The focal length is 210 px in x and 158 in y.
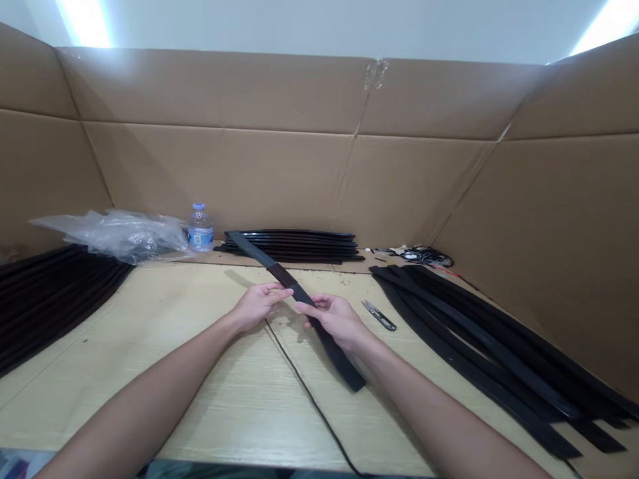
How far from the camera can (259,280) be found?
523 mm

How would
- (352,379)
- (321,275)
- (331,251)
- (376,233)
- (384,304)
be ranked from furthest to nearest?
(376,233) > (331,251) > (321,275) > (384,304) > (352,379)

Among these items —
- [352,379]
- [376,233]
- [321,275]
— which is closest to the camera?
[352,379]

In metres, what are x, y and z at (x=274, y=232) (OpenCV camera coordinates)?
(-0.133, -0.025, 0.619)

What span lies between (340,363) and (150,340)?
31.5cm

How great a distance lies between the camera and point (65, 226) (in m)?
0.384

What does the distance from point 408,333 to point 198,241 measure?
1.909ft

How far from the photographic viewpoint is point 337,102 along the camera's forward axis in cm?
51.6

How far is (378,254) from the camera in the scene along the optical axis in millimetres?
770

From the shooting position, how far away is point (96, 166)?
487 mm

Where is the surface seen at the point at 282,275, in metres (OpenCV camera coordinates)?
(-0.070, 0.091, 0.399)

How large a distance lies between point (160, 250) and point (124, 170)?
0.344m

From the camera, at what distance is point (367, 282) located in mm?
601

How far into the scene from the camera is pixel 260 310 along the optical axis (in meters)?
0.339

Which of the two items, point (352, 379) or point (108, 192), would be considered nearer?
point (352, 379)

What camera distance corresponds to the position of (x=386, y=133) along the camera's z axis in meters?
0.582

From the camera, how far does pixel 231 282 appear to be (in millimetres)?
491

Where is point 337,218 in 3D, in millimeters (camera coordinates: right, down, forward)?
(54, -89, 714)

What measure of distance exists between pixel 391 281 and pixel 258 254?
1.246 feet

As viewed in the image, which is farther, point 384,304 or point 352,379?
point 384,304

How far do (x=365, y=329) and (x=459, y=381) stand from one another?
185 mm

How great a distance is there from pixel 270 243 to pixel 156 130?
0.505 metres

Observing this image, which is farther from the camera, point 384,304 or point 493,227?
point 493,227
